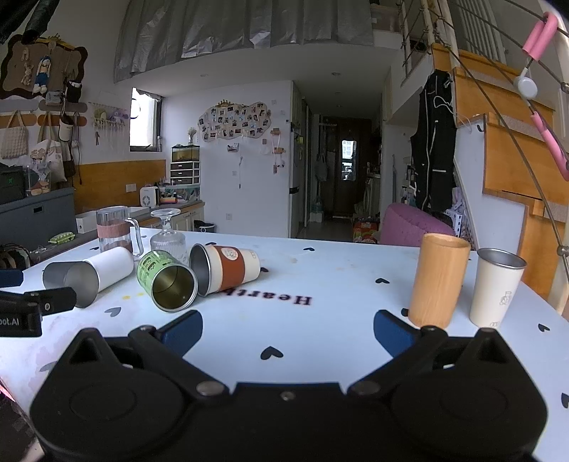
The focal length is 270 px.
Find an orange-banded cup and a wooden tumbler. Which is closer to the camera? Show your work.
Orange-banded cup: pixel (220, 268), depth ≈ 36.1 cm
Wooden tumbler: pixel (443, 255), depth ≈ 26.7 cm
Comparison: 26.7 < 36.1
Closer to the camera: wooden tumbler
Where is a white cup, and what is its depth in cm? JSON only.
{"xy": [500, 268], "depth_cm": 24.7}
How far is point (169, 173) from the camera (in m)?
2.931
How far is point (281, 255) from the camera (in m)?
0.572
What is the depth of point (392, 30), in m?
1.385
